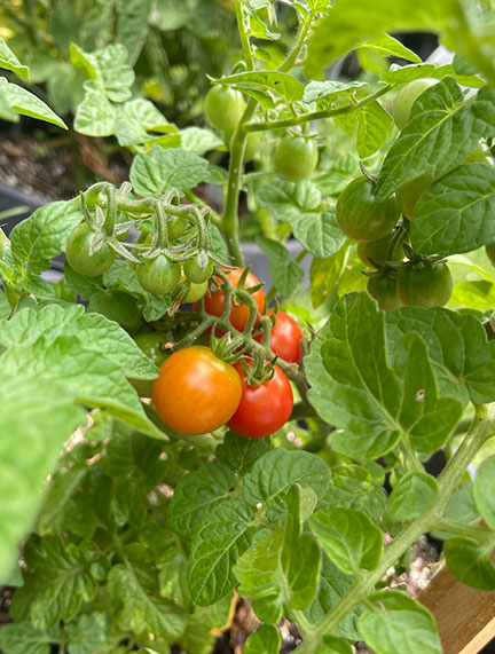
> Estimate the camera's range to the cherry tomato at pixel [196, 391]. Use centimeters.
31.9
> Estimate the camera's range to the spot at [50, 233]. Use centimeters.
30.9
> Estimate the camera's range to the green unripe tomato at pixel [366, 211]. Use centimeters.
31.1
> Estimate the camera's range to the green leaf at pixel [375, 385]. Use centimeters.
27.1
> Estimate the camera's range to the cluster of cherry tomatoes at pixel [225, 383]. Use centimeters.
33.0
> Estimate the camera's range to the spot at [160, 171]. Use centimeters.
34.6
